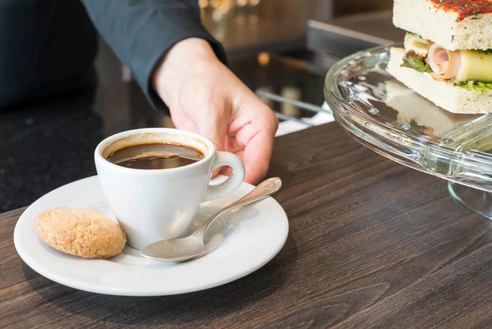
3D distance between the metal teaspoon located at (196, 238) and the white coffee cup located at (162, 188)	4.0 cm
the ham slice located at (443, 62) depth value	55.6 cm
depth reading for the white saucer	40.2 cm
